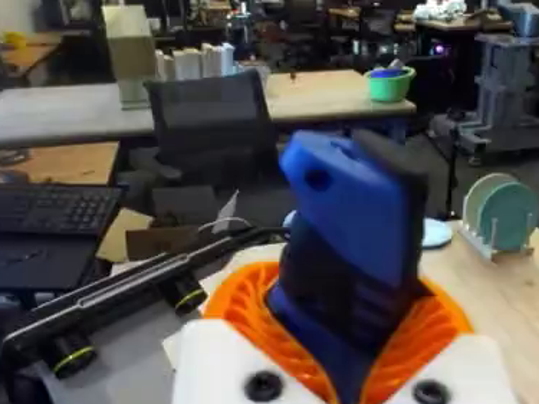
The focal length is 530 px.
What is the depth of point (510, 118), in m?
4.35
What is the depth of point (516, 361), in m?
0.66
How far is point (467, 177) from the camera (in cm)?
385.7
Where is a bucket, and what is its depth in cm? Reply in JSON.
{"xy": [388, 81], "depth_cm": 269.0}
